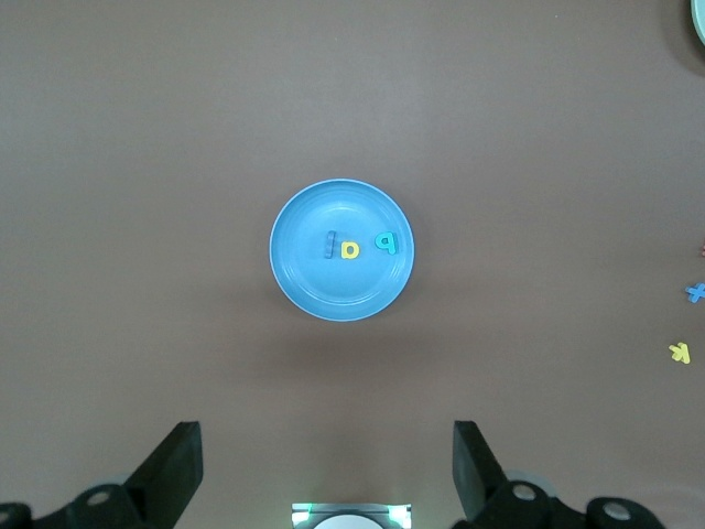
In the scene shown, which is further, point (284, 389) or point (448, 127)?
point (284, 389)

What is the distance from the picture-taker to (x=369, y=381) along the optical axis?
0.651m

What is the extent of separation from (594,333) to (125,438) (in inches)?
29.32

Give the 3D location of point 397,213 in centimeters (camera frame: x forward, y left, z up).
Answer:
(57.8, -5.6, 7.6)

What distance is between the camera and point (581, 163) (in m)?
0.586

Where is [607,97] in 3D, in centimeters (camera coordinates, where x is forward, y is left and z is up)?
(56.8, -33.8, 23.1)

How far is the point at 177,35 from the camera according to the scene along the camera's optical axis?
55.5 centimetres

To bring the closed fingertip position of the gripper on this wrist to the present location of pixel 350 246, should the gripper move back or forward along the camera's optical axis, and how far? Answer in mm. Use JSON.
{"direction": "forward", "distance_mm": 440}

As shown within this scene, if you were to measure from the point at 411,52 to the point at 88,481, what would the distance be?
819 millimetres

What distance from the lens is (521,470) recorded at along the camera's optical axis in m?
0.682

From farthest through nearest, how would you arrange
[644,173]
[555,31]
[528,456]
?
[528,456] → [644,173] → [555,31]

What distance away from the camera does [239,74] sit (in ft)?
1.850

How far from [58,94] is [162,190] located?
0.181 m

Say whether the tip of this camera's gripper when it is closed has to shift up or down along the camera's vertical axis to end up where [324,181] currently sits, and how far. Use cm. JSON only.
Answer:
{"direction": "up", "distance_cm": 17.9}

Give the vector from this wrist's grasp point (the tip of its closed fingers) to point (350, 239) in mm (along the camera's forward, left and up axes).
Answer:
(438, -3, 104)

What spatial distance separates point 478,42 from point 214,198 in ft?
1.353

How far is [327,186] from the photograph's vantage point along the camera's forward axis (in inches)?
22.73

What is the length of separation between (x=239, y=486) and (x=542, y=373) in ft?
1.686

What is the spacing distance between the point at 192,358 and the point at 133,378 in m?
0.099

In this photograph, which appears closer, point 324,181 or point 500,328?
point 324,181

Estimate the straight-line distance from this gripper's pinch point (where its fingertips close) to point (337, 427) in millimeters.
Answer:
536

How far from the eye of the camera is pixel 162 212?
601mm

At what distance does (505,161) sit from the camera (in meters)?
0.585

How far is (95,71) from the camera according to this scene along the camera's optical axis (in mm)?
563

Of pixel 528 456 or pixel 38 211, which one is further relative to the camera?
pixel 528 456

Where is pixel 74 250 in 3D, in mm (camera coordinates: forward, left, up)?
(612, 407, 27)

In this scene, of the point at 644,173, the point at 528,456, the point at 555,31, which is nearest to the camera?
the point at 555,31
